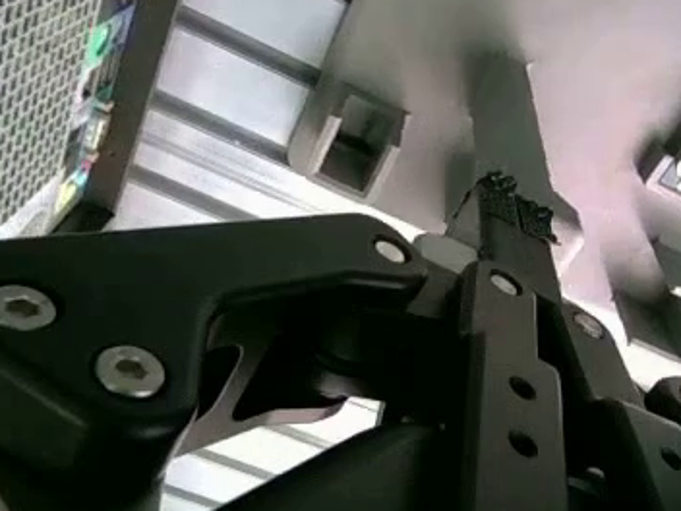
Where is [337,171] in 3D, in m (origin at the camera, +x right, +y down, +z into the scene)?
(0.000, -0.034, 0.316)

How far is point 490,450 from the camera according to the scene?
0.078m

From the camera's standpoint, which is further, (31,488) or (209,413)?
(209,413)

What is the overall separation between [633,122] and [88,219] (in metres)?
0.242

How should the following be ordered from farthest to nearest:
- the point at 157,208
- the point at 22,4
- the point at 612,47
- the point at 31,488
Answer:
the point at 157,208
the point at 612,47
the point at 22,4
the point at 31,488

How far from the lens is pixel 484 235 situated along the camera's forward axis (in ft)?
0.468

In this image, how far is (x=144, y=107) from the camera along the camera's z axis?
1.102ft

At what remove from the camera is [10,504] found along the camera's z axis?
7.2 cm

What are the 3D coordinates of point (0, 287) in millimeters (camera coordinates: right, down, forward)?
(-33, 3, 81)

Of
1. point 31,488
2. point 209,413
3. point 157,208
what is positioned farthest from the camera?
point 157,208

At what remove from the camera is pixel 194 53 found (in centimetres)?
34.0

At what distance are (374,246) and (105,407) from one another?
0.053 meters

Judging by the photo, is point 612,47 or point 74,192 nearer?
point 612,47

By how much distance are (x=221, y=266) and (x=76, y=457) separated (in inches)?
1.23

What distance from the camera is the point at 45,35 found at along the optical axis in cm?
24.3

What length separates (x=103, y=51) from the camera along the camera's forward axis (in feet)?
0.992

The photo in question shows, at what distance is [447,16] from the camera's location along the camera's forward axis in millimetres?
311

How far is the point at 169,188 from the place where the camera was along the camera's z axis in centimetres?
37.5

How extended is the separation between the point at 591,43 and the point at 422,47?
0.069m

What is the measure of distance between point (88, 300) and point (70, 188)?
270 mm

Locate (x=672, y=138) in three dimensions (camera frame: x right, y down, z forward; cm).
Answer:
(14.4, -5.1, 32.0)

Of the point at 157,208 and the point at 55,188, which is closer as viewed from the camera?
the point at 55,188

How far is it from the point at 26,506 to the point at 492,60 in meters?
0.281
